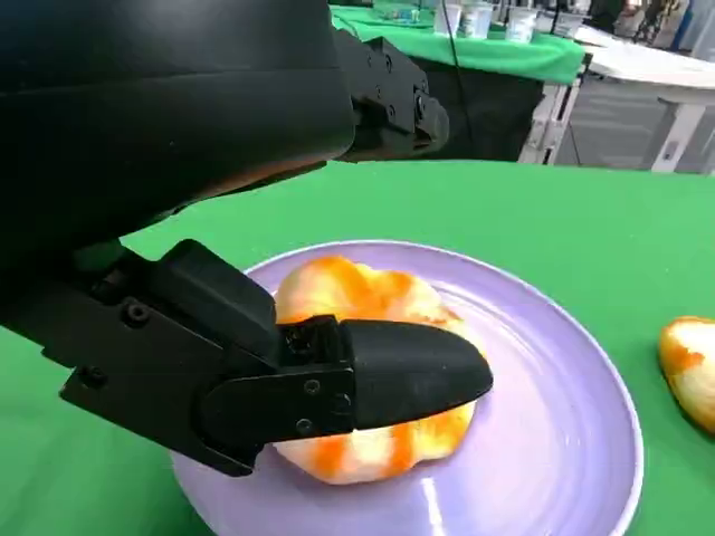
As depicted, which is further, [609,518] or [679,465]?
[679,465]

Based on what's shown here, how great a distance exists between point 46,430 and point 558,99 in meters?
1.002

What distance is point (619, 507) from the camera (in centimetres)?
15.3

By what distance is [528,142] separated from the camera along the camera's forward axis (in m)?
0.957

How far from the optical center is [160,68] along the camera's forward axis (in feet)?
0.190

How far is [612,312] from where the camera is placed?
11.01 inches

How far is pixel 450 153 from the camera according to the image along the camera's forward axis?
0.951 metres

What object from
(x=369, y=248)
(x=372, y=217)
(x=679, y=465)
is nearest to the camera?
(x=679, y=465)

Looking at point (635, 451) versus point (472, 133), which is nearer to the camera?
point (635, 451)

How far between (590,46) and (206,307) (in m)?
1.456

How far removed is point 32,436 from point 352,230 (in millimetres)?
230

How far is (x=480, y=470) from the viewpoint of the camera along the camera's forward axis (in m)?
0.176

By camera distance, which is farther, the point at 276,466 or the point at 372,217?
the point at 372,217

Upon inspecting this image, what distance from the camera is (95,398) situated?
8.3 centimetres

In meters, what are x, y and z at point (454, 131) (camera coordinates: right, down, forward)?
(0.190, -0.293, 0.925)

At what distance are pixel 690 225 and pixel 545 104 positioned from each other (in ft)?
1.976

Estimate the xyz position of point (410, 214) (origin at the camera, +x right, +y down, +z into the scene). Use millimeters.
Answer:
(40, -46, 373)

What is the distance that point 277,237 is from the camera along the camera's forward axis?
32.5cm

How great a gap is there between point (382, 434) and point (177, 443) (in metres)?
0.078

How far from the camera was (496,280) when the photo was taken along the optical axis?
25.8 centimetres

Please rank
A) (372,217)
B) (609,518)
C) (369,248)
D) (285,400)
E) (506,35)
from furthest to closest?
(506,35)
(372,217)
(369,248)
(609,518)
(285,400)

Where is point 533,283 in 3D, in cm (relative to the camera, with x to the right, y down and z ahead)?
(11.6, 0.9, 30.0)
